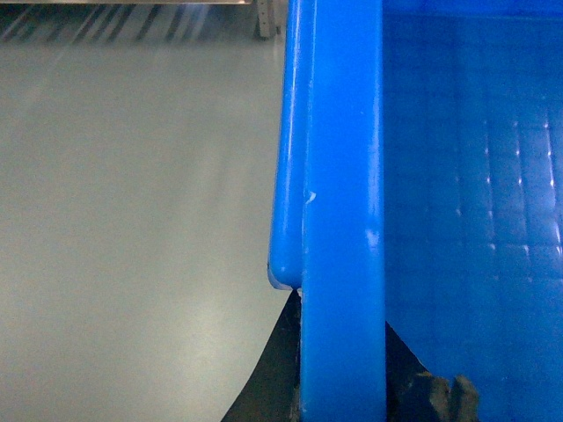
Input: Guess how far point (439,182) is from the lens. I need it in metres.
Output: 0.229 m.
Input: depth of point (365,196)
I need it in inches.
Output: 2.6 in.
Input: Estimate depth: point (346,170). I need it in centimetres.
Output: 6.7 cm.
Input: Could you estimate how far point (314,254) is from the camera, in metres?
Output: 0.064 m.
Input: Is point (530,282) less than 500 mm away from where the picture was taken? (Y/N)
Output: Y.
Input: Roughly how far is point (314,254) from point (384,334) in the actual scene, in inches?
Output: 0.7 in.
